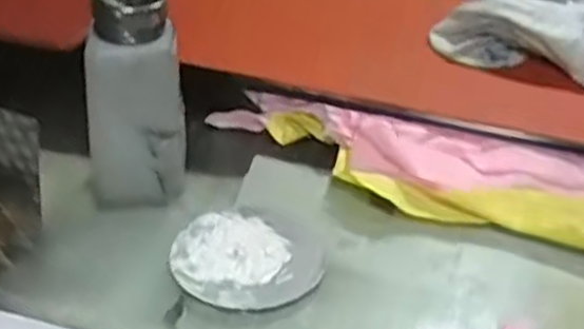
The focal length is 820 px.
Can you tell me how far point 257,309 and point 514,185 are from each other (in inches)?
7.50

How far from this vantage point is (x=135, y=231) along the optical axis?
0.495 metres

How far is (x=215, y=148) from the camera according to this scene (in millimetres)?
569

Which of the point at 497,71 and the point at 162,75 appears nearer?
the point at 162,75

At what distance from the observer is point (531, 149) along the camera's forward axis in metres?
0.536

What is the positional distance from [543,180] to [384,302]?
0.151 metres

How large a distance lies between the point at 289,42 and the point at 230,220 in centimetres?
34.8

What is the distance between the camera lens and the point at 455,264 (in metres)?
0.473

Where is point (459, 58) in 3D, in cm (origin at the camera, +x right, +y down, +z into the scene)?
(12.5, -7.9, 60.9)

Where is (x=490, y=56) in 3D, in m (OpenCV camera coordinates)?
(0.150, -0.082, 0.614)

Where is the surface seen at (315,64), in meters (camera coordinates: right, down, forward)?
(0.023, -0.095, 0.782)

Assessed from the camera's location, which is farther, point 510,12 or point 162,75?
point 510,12

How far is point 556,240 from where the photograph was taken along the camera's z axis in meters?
0.486

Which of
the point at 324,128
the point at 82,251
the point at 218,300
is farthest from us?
the point at 324,128

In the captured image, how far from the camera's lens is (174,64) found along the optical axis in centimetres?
45.8

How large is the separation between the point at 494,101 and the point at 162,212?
0.923ft

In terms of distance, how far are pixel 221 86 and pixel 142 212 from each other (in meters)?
0.138

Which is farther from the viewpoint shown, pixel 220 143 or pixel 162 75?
pixel 220 143

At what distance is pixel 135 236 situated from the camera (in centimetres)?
49.0

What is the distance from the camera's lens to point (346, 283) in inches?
17.71

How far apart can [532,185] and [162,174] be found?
0.761 feet

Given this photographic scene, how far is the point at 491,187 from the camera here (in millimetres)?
517

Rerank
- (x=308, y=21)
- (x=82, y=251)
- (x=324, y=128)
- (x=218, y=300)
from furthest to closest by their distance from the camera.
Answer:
(x=308, y=21) → (x=324, y=128) → (x=82, y=251) → (x=218, y=300)
